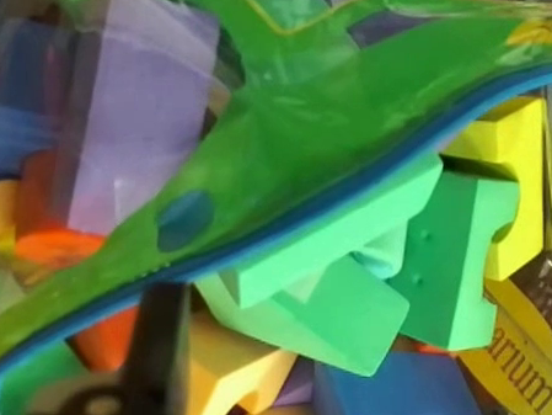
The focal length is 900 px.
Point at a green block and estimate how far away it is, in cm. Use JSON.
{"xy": [471, 207], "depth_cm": 39.3}
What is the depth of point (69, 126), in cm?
28.8
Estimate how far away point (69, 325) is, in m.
0.212
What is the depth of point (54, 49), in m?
0.298
